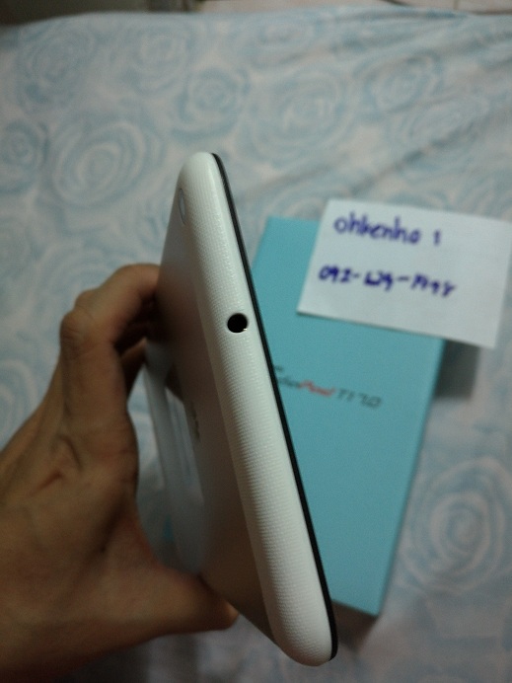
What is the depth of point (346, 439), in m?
0.297
